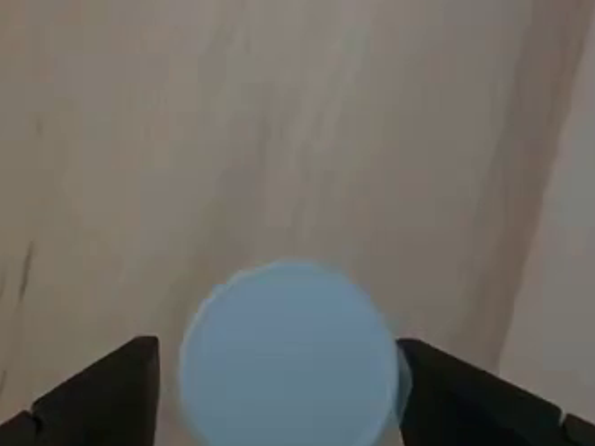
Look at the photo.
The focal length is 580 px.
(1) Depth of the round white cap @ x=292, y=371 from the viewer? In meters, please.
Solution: 0.073 m from the camera.
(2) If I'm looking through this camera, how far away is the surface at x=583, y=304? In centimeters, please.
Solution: About 14.8 cm from the camera.
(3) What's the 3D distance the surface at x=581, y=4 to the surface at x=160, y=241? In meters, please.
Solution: I'd say 0.121 m.
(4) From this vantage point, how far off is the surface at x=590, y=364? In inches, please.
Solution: Estimated at 5.8 in.
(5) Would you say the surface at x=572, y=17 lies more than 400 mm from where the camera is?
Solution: nope
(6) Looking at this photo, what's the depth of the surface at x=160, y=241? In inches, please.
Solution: Estimated at 5.2 in.
